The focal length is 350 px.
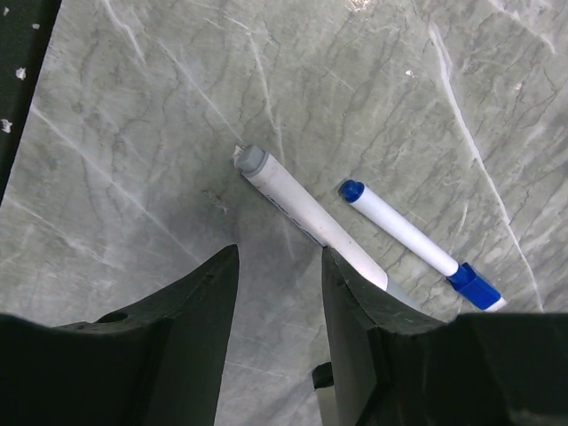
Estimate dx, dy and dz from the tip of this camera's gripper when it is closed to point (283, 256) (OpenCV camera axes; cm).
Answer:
(0.2, 0.3, 1.4)

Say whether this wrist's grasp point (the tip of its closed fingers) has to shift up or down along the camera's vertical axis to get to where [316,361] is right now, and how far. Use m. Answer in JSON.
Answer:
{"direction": "down", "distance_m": 0.071}

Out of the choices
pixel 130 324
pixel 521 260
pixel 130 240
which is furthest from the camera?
pixel 521 260

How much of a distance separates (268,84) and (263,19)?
0.81 inches

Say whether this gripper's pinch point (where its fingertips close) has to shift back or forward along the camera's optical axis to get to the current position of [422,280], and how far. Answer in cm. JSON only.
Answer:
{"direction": "forward", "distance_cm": 3.0}

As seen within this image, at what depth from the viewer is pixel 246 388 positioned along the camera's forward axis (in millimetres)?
214

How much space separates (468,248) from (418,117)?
76 mm

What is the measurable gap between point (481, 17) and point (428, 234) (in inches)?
3.56

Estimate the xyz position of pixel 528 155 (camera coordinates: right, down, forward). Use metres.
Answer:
(0.101, -0.024, 0.147)

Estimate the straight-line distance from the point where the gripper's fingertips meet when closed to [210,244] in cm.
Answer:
3.2

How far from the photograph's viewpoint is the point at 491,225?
165 millimetres

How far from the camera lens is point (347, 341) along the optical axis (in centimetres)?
7.8

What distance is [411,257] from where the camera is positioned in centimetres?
17.1

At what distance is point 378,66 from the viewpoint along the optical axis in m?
0.12

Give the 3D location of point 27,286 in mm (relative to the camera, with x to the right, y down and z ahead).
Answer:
(-122, 35, 160)

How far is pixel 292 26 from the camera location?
0.12 m

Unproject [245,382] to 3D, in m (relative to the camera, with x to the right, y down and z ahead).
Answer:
(-0.028, 0.105, 0.211)

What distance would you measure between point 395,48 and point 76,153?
122mm

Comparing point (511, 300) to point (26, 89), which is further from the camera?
point (511, 300)

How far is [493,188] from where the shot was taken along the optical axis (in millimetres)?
154

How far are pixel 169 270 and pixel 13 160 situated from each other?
0.07 metres

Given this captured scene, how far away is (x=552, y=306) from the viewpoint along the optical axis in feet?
0.66

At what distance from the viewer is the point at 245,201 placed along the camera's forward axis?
0.482 ft

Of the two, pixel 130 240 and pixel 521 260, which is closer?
pixel 130 240

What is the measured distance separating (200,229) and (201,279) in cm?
5.1

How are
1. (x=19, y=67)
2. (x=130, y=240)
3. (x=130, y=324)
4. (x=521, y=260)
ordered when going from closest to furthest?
(x=130, y=324), (x=19, y=67), (x=130, y=240), (x=521, y=260)
